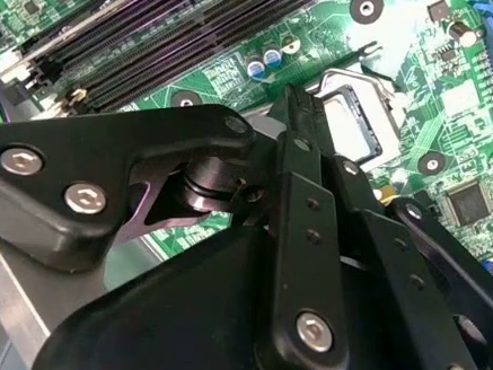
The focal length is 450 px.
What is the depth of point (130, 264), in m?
0.194
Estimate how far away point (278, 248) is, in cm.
7.8
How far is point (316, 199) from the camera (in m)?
0.096
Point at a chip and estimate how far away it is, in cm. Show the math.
Pixel: (469, 206)
Endpoints: (453, 212), (484, 197)
Size in pixels = sqrt((484 - 453)^2 + (212 - 197)^2) = 34 px
Physical size ≈ 1.5 cm
Distance from the camera = focal length * physical size / size in pixels = 450 * 1.5 / 34 = 19.9 cm
